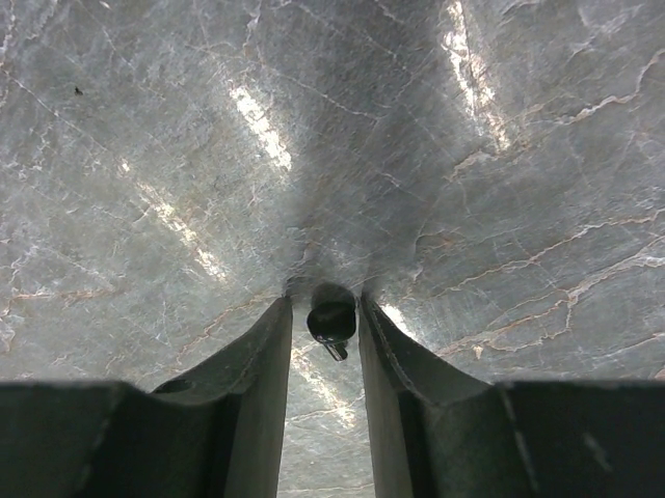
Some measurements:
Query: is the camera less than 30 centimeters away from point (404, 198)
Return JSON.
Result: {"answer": true}
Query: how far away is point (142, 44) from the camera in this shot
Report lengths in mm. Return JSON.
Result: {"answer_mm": 106}
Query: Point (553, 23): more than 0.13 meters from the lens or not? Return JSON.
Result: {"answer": false}
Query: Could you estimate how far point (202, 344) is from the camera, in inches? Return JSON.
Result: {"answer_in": 6.9}
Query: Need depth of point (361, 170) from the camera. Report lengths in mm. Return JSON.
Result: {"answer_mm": 120}
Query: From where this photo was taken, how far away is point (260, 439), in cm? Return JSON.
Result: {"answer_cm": 7.7}
